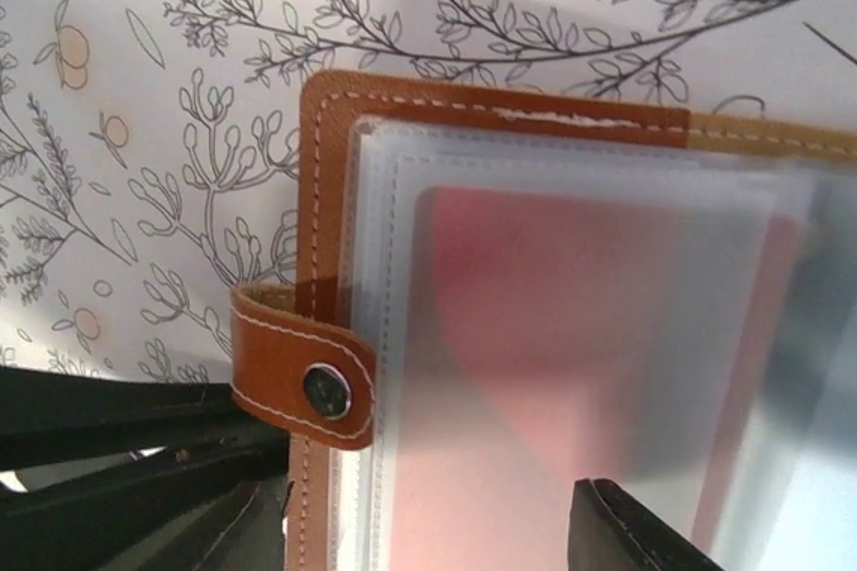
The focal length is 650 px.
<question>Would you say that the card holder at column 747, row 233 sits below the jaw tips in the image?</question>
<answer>No.</answer>
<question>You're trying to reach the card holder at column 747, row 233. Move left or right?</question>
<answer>Right, I think.</answer>
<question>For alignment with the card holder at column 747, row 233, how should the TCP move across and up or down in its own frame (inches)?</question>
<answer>Move the gripper 1.7 in to the right and 1.6 in up.</answer>
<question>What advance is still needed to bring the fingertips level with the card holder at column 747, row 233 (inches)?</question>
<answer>0.5 in in the pointing direction.</answer>
